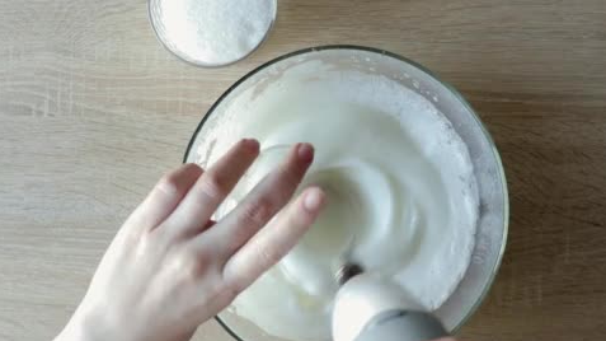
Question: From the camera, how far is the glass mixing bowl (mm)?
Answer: 823

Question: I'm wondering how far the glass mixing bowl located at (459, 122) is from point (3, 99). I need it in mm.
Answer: 345

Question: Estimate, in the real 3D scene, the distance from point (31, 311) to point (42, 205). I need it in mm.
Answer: 81

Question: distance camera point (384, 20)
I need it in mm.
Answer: 840

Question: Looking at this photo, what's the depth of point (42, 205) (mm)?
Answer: 854

